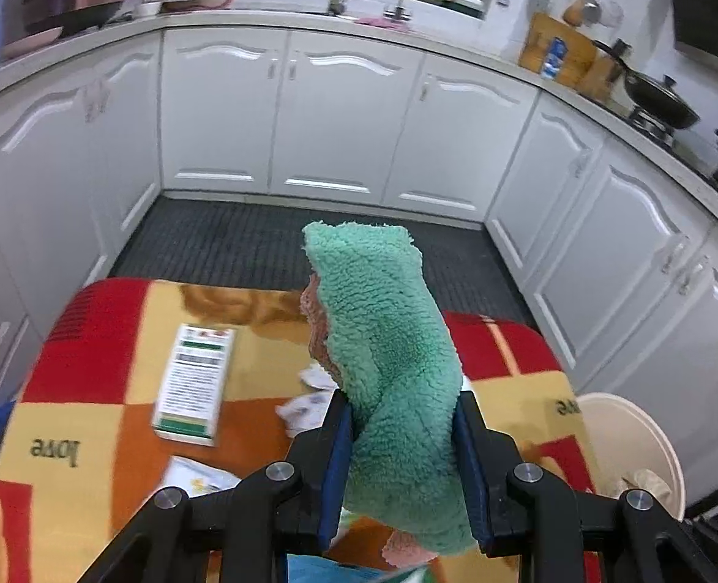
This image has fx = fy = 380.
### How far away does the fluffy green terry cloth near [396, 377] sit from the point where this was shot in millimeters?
109

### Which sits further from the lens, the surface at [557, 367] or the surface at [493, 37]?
surface at [493, 37]

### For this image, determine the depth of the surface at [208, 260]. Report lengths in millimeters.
1193

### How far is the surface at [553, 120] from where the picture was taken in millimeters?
1097

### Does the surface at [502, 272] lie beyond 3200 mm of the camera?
nope

